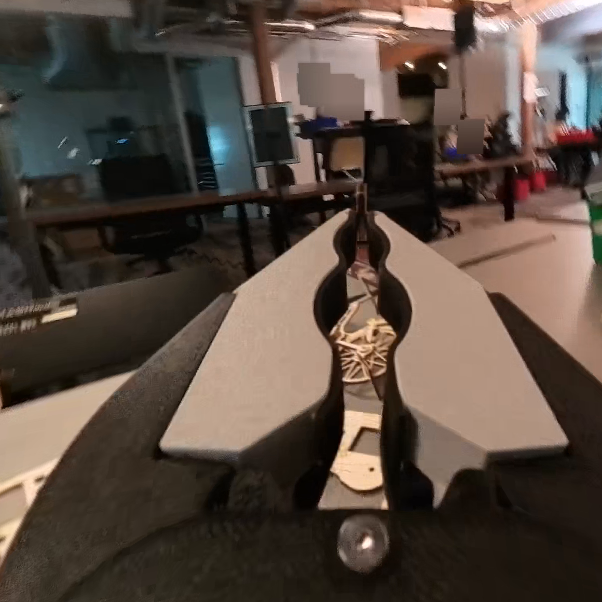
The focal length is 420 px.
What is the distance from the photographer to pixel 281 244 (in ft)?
8.63

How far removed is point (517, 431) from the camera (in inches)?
2.55

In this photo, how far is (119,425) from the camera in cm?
7.6

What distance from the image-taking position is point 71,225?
2325 mm

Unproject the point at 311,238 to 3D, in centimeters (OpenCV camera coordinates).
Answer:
(0.4, -1.8, 11.5)

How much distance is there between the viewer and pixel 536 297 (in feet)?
1.50

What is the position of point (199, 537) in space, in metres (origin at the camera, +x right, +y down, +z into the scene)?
(-0.011, 0.028, 0.056)

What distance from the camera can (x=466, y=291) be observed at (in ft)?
0.30

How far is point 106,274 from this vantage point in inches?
160.18

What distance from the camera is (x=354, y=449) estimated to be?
0.28 meters

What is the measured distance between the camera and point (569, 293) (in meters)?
0.45
